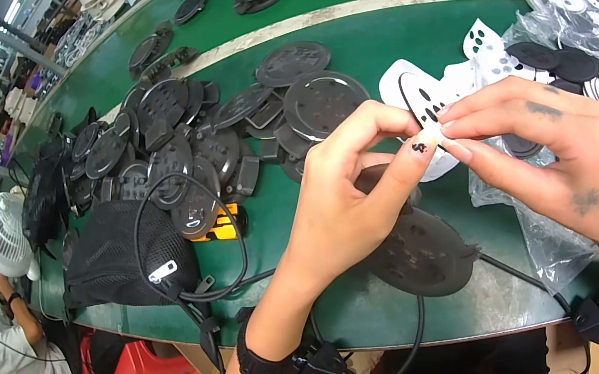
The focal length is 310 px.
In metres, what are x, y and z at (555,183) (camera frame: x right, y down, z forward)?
(0.122, -0.005, 0.110)

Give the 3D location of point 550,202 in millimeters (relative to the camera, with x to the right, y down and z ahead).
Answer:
(121, 4, 113)

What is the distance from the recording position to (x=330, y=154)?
157mm

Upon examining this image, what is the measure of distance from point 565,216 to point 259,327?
22.0 cm

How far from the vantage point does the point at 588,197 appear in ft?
0.320

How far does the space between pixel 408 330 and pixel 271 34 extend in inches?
16.33

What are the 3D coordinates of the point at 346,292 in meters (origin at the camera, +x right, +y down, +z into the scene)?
(0.043, 0.101, 0.279)

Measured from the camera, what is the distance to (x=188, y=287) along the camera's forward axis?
318 mm

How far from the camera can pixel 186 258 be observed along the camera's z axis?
0.327 meters

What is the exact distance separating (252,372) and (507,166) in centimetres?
24.5

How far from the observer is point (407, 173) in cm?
15.1

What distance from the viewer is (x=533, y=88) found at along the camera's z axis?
0.363 feet

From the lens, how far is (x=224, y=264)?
34.5 cm

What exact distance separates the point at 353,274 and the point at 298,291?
10.8 centimetres

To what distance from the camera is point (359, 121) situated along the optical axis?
154 mm

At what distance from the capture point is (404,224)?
0.176 meters

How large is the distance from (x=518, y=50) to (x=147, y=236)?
468 millimetres
